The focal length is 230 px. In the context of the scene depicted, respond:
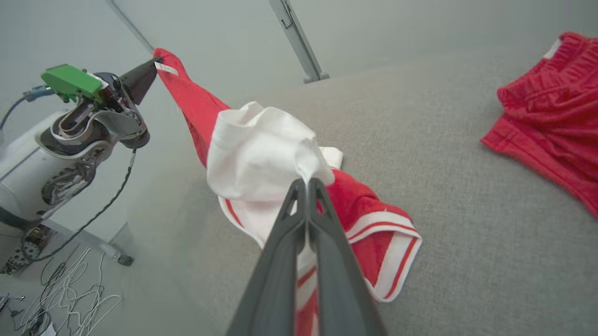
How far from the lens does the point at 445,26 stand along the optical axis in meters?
0.55

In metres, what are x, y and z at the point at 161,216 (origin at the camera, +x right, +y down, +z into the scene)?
(-0.288, 0.108, 0.482)

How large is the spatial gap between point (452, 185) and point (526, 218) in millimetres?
51

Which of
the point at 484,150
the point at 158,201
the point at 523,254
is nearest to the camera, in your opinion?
the point at 523,254

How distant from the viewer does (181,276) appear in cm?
34.6

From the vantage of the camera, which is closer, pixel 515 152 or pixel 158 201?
pixel 515 152

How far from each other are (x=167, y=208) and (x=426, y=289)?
1.583 feet

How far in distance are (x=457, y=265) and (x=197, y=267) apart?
1.036 feet

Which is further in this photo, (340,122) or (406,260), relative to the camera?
(340,122)

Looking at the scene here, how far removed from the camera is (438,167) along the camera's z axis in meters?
0.21

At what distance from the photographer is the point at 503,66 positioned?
0.803 feet

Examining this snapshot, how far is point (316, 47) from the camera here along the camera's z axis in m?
0.79

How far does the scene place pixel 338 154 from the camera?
27.3cm

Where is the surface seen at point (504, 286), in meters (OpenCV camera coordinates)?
(0.129, 0.076, 0.138)

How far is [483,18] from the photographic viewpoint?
1.626 ft

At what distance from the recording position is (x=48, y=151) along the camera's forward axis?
0.801 feet

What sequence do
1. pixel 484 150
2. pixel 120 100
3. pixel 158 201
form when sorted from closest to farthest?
1. pixel 484 150
2. pixel 120 100
3. pixel 158 201

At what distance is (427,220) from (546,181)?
8.5 cm

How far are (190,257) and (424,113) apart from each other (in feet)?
1.24

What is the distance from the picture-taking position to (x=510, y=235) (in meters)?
0.15

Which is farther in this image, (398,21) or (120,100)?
(398,21)

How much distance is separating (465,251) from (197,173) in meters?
0.45

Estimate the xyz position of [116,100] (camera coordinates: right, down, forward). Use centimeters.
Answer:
(-22.5, -8.1, 27.9)
